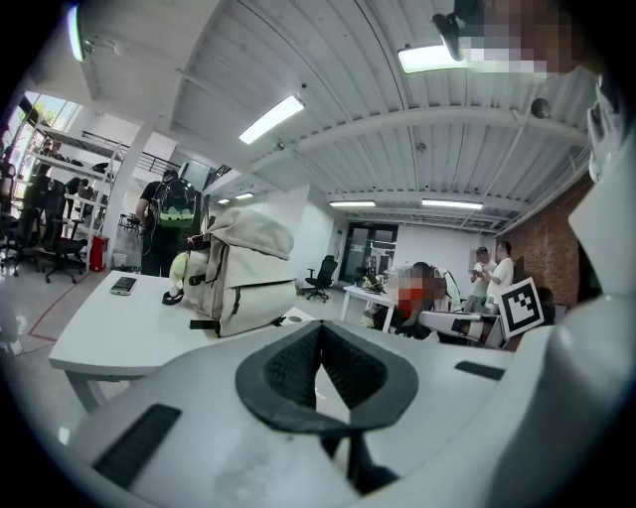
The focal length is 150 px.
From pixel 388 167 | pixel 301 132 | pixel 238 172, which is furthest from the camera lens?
pixel 238 172

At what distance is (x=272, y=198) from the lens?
13.985ft

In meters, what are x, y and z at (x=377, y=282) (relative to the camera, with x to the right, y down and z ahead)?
(0.604, 0.327, 1.490)

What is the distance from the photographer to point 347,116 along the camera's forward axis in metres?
1.541

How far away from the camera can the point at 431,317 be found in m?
0.201

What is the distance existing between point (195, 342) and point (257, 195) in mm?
5170

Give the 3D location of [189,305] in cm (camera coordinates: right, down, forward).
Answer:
(-45.7, 19.1, 41.4)

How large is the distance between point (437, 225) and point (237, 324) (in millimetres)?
4924

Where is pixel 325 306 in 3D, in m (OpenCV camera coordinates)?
(0.136, 1.198, 3.137)

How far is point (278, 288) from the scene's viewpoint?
1.524 ft

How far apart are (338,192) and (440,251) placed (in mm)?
3394

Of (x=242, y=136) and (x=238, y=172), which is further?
(x=238, y=172)

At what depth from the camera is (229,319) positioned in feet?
1.070

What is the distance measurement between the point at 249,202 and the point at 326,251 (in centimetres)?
313.1

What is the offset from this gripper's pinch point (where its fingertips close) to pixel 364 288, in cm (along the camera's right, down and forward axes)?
(54.5, 40.5, 166.3)

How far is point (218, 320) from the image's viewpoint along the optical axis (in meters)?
0.391

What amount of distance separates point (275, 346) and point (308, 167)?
3447 mm

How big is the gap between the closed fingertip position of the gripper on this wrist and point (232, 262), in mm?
361

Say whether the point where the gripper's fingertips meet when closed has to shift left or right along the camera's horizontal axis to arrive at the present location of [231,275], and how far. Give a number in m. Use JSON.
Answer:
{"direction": "left", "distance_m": 0.237}

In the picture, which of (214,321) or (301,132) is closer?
(214,321)

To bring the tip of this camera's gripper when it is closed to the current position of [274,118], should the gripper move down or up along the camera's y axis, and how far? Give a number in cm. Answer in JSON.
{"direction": "up", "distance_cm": 155.8}

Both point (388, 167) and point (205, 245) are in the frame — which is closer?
point (205, 245)

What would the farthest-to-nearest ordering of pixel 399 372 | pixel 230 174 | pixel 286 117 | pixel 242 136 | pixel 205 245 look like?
pixel 230 174
pixel 242 136
pixel 286 117
pixel 205 245
pixel 399 372

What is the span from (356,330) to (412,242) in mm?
4913

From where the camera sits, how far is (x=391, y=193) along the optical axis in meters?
3.190

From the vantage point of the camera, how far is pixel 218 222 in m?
0.409

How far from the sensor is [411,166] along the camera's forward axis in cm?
216.6
